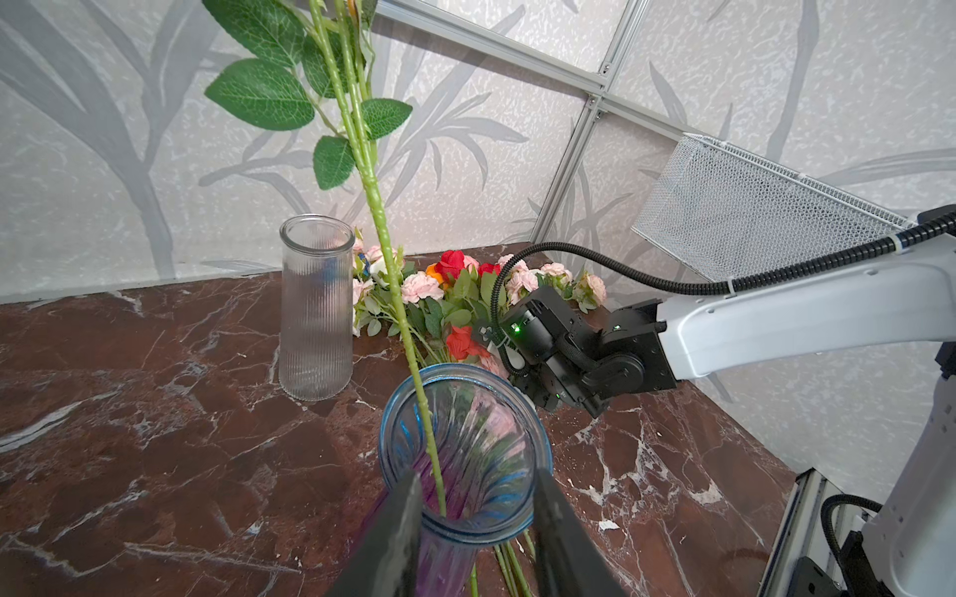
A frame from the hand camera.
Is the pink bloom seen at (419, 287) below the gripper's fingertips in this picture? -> No.
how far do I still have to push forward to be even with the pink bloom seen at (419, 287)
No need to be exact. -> It's 0.42 meters.
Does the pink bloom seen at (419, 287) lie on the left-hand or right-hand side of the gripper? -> Going by the photo, left.
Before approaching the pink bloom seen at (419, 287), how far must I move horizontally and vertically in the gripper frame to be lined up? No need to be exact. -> The gripper should go 0.08 meters left and 0.14 meters down.
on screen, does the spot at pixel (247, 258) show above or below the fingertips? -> In the picture, the spot at pixel (247, 258) is above the fingertips.
